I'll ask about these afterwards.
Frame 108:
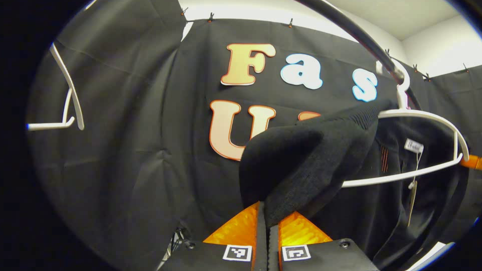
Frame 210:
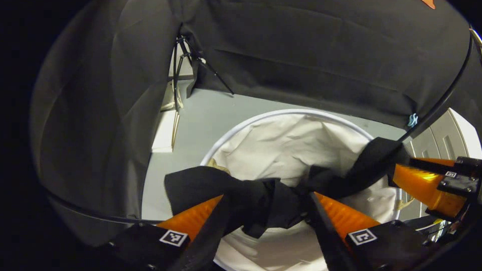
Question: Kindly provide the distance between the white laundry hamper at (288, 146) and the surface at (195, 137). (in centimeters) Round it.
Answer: ~52 cm

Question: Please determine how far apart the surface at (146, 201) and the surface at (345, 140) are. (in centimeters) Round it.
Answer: ~85 cm

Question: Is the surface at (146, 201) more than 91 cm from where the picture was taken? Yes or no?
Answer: no

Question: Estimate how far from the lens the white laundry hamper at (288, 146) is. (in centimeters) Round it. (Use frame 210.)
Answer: ~40 cm

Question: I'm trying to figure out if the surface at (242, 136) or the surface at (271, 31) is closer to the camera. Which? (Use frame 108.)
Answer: the surface at (242, 136)

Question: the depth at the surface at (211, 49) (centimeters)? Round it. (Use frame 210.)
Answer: ~75 cm

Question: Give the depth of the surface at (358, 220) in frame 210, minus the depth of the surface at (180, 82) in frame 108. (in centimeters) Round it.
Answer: -78 cm

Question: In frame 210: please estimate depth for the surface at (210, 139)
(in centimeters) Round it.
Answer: ~78 cm

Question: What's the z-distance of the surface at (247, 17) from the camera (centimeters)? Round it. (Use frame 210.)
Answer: ~57 cm

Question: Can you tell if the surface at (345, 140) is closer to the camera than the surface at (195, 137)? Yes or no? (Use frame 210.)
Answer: yes

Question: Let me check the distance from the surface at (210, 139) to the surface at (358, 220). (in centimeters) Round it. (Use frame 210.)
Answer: ~74 cm

